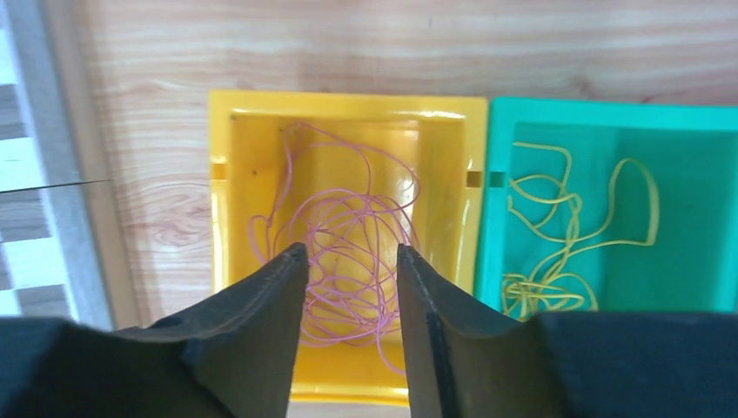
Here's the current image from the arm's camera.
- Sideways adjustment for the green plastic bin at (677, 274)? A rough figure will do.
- 17 cm right
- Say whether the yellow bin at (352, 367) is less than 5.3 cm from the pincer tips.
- no
